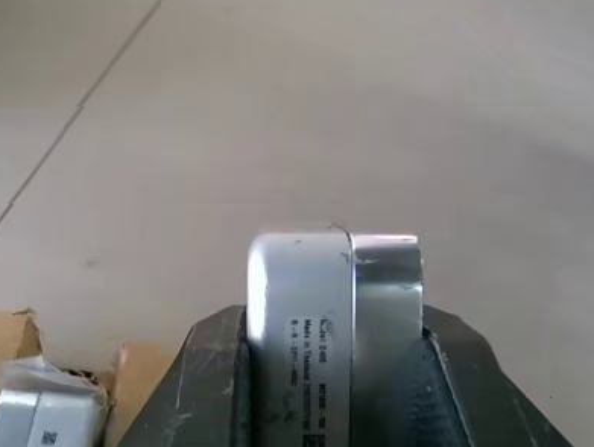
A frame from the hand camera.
Pixel (260,87) and pixel (319,275): which one is nearer to the camera? -> pixel (319,275)
What distance separates pixel (262,432) from the camera? (in millimeters) -> ~75 mm
How far is pixel (499,431) from me, looking through this camera? (in millimeters) -> ~63 mm
Which one is farther, camera-wise: pixel (60,371) or pixel (163,64)? -> pixel (163,64)
Check: pixel (122,114) nearer than 400 mm to camera? True or false? -> true
